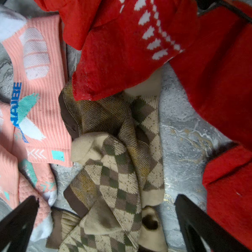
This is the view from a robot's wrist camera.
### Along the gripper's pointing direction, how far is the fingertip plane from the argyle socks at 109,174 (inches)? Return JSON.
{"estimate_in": 2.6}

